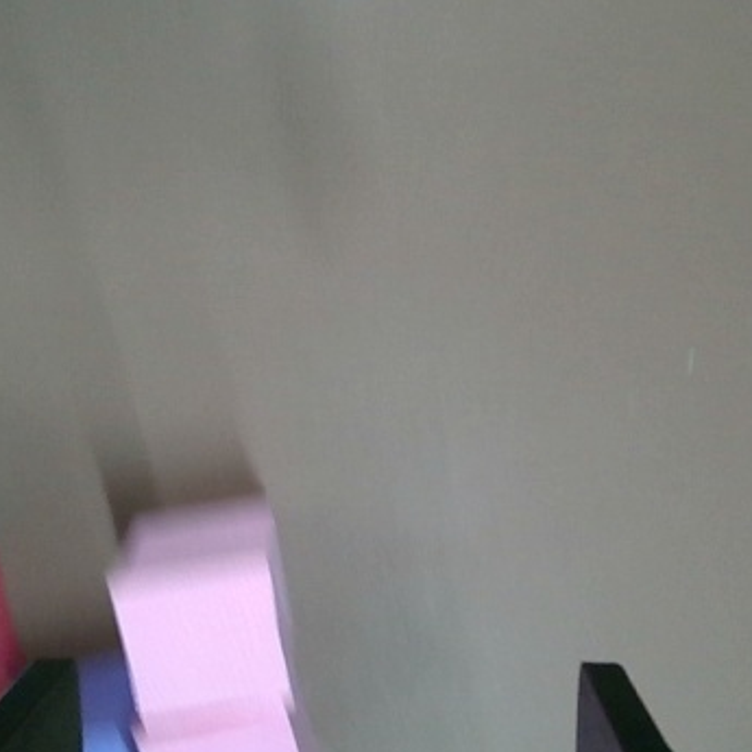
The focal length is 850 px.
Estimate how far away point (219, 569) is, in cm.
32.2
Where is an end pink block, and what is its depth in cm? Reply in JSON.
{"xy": [192, 589], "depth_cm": 31.7}
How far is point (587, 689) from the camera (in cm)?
14.3
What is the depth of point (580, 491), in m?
0.389
